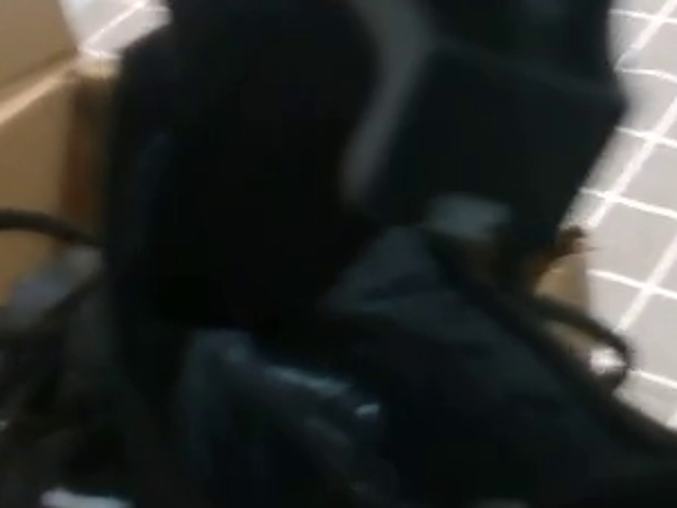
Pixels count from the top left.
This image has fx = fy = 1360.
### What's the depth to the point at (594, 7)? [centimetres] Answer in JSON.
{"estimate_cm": 15.5}

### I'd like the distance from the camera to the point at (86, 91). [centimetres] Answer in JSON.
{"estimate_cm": 51.0}

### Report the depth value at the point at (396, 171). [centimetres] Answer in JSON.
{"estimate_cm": 13.3}

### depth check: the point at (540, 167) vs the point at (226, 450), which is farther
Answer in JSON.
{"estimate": "point at (226, 450)"}

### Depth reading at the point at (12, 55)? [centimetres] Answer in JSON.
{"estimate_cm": 53.8}

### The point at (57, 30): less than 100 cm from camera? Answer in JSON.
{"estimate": true}

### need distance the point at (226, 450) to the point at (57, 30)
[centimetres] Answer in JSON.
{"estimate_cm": 38.2}

